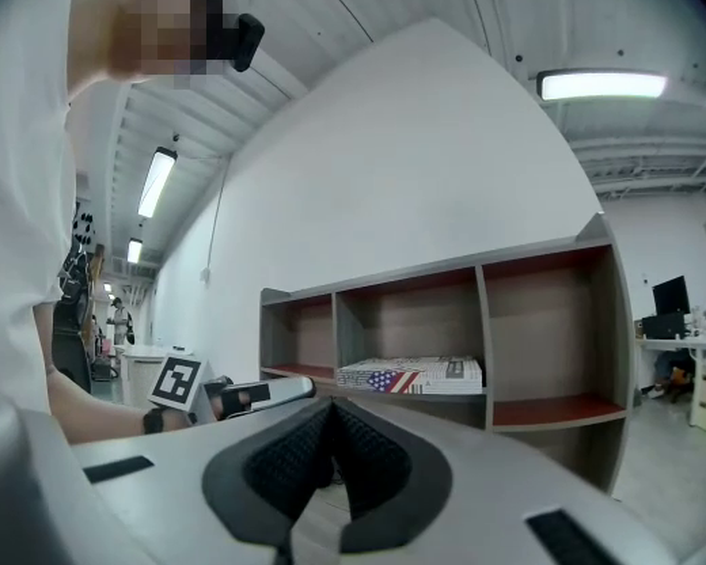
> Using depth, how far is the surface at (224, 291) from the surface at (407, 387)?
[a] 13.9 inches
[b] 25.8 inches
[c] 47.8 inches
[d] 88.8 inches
c
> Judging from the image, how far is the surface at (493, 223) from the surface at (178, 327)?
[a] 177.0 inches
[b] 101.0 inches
b
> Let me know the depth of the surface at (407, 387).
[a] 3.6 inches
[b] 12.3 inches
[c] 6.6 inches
b
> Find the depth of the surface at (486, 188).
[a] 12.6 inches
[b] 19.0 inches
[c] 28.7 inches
b
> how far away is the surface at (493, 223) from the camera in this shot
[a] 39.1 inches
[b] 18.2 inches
b
